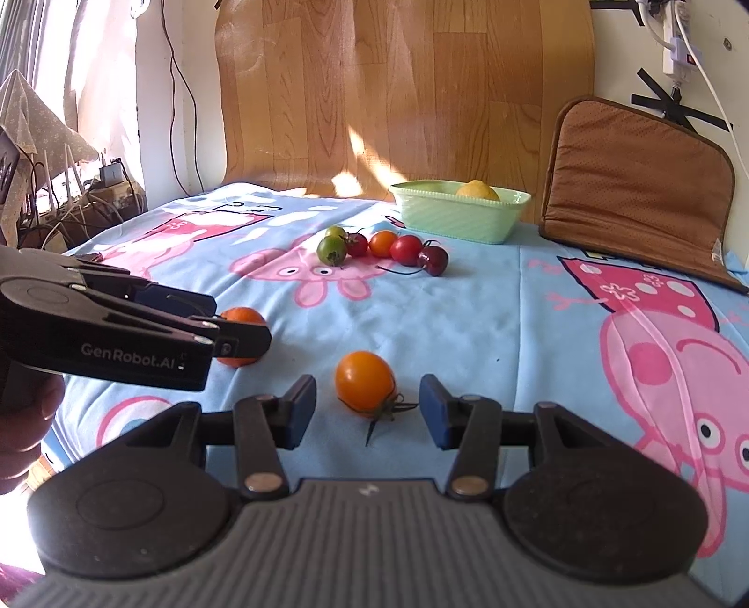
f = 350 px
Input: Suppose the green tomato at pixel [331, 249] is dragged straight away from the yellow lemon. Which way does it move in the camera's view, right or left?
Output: Left
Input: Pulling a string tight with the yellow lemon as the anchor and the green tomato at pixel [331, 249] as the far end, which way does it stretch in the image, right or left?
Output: Left
